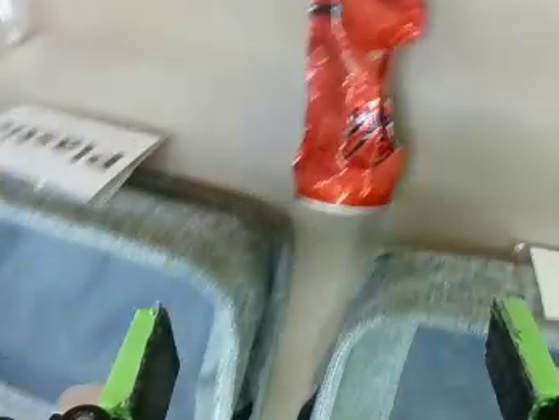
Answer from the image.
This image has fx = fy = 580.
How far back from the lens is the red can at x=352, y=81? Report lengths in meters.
The camera is 0.277 meters from the red can at x=352, y=81.

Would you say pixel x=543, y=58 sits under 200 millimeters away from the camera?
Nope.

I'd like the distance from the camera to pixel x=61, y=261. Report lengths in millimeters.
382 millimeters, roughly.

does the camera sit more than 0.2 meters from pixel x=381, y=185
Yep.

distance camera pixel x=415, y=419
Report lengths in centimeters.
Looks like 33.6 centimeters.

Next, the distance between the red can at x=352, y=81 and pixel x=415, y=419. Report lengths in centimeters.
They're about 20.6 centimeters apart.

